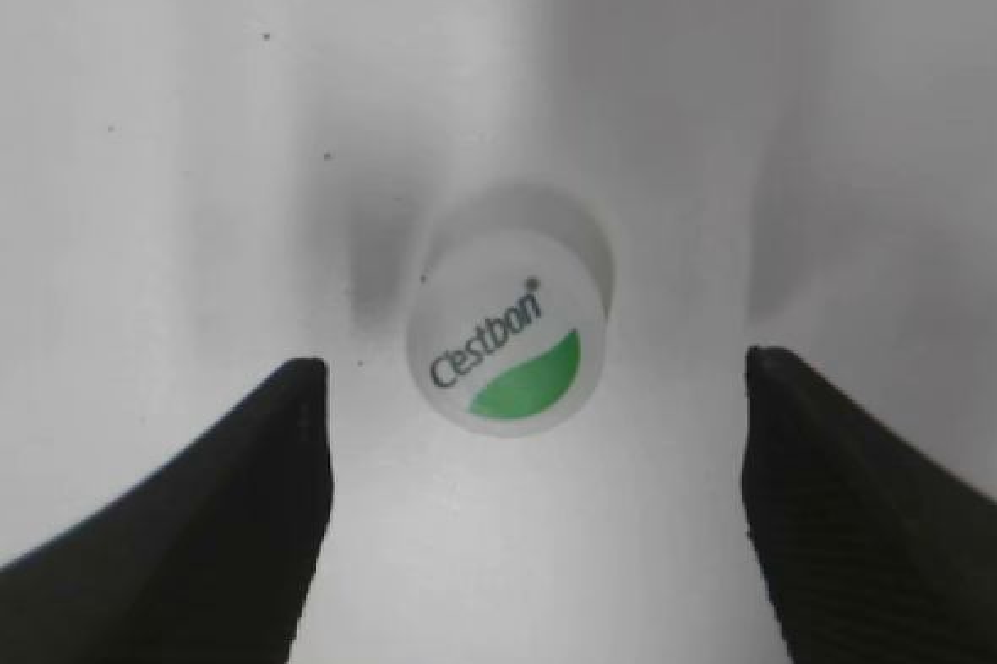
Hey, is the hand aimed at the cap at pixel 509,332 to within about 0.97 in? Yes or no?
Yes.
